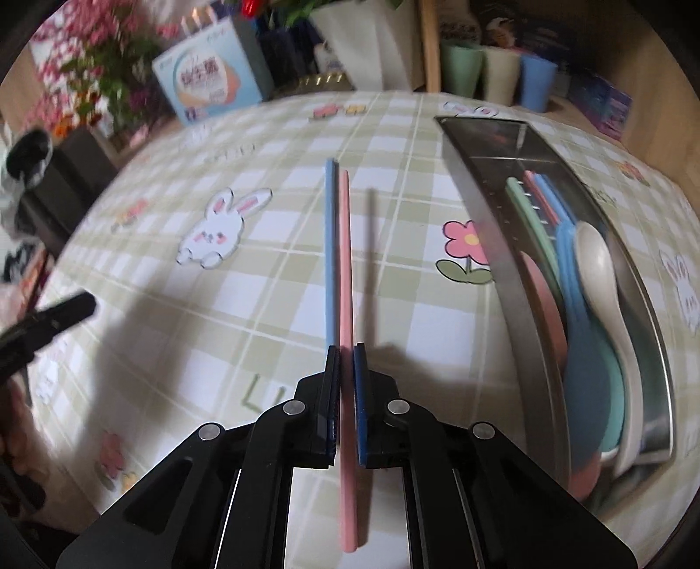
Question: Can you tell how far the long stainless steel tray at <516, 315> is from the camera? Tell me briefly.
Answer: 0.112 m, roughly.

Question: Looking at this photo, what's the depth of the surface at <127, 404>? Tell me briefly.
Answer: Approximately 0.143 m.

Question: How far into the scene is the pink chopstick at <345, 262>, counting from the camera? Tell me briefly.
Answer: About 0.152 m from the camera.

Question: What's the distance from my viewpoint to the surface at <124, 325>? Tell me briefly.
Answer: About 0.182 m from the camera.

